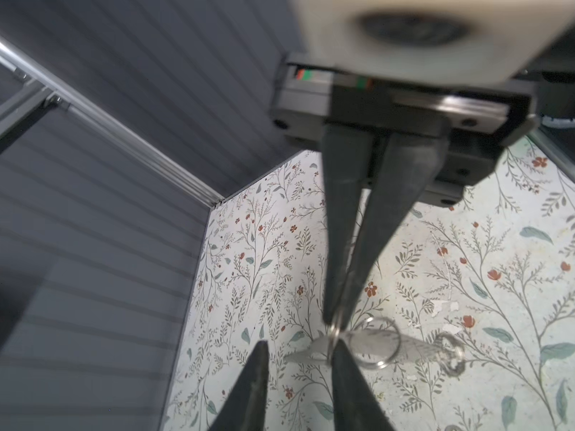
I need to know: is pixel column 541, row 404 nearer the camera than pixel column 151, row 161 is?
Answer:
Yes
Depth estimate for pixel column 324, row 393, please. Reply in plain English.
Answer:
Approximately 12.4 inches.
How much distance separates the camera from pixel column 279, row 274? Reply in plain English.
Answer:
Depth: 18.4 inches.
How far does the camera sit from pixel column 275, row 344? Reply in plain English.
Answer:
Pixel column 275, row 344 sits about 15.7 inches away.
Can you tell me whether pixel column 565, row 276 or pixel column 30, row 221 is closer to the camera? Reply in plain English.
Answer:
Pixel column 565, row 276 sits closer.
